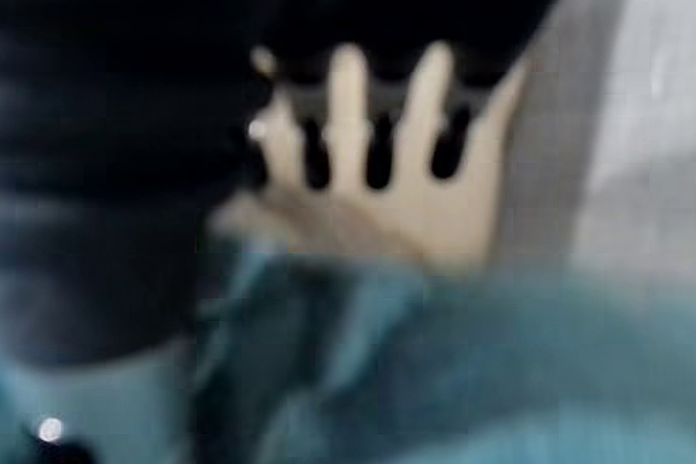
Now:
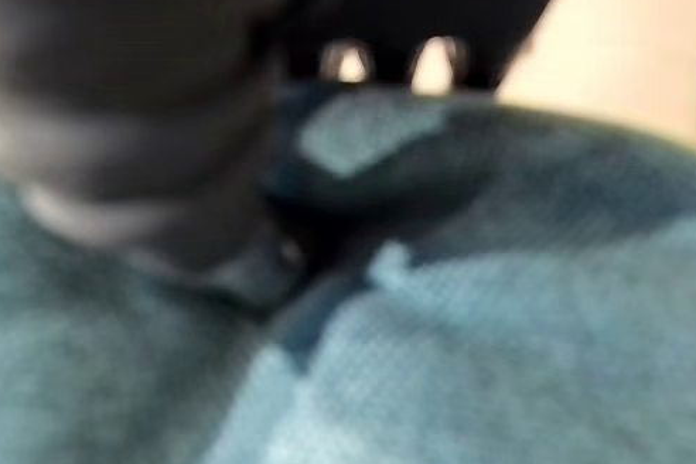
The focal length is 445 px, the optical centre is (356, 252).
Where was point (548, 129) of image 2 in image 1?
moved
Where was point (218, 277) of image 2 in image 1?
moved
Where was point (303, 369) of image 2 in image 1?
moved
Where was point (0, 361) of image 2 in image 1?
out of view
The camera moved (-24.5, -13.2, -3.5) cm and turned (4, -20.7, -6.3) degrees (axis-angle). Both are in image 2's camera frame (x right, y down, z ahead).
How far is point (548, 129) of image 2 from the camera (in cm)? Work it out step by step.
Same point in image 1: it moved, so can't triangulate
Depth ≈ 7.7 cm
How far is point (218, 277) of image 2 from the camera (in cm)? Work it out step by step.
Same point in image 1: it moved, so can't triangulate
Depth ≈ 7.5 cm
